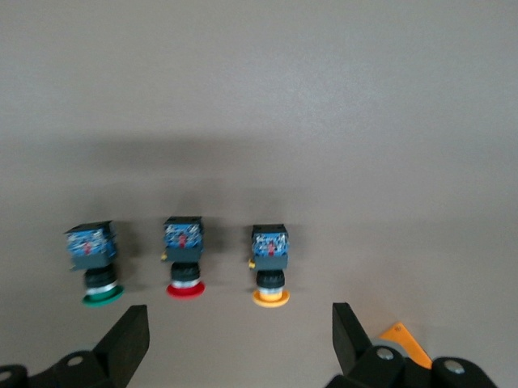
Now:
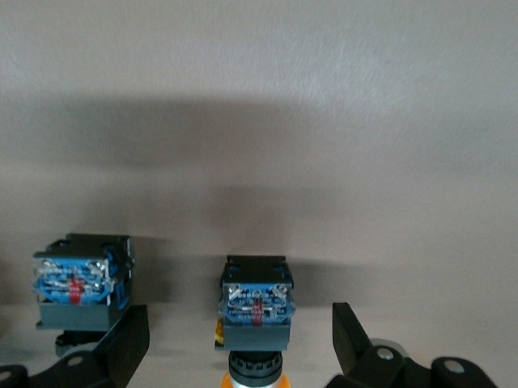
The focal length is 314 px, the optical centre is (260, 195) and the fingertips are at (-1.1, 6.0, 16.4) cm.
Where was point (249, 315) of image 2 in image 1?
[267, 250]
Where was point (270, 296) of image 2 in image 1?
[277, 239]
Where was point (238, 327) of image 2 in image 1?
[261, 257]
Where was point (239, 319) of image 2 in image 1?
[262, 252]
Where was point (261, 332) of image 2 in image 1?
[273, 259]
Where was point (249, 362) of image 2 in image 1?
[267, 276]
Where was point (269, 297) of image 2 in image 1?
[277, 240]
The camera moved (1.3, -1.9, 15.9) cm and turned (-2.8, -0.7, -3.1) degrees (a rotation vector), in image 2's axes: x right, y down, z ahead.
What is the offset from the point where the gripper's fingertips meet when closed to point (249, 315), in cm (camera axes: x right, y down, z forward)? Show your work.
Same point in image 1: (267, 250)
Lens distortion: small
Without the rotation = (267, 250) rotated by (2.8, 0.7, 3.1) degrees = (268, 235)
Disparity in y = 235 - 315 = -80 px
Pixels from centre = 235 - 195 = 40 px
Depth = (focal length · move down - pixels from centre · move ahead) / disparity = (314 · (-1.9) - 40 · 15.9) / (-80) = (-596.6 - 636) / (-80) = -1232.6 / (-80) = 15.4 cm
Right of the camera = (x - centre x) · depth / focal length = (249 - 260) · 15.4 / 314 = -0.5 cm
Down from the camera = (y - centre y) · depth / focal length = (315 - 195) · 15.4 / 314 = 5.9 cm
Offset = (right, down, depth) - fingertips = (-0.5, 5.9, 15.4) - (-1.1, 6.0, 16.4) = (0.6, -0.1, -1.0) cm
Between the fingers? yes
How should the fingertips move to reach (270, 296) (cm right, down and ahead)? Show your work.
Same point in image 1: (277, 239)
Lens distortion: small
Without the rotation = (277, 239) rotated by (2.8, 0.7, 3.1) degrees = (279, 224)
Disparity in y = 224 - 296 = -72 px
Pixels from centre = 224 - 195 = 29 px
Depth = (focal length · move down - pixels from centre · move ahead) / disparity = (314 · (-1.9) - 29 · 15.9) / (-72) = (-596.6 - 461.1) / (-72) = -1057.7 / (-72) = 14.7 cm
Right of the camera = (x - centre x) · depth / focal length = (270 - 260) · 14.7 / 314 = 0.5 cm
Down from the camera = (y - centre y) · depth / focal length = (296 - 195) · 14.7 / 314 = 4.7 cm
Offset = (right, down, depth) - fingertips = (0.5, 4.7, 14.7) - (-1.1, 6.0, 16.4) = (1.6, -1.3, -1.7) cm
Between the fingers? maybe
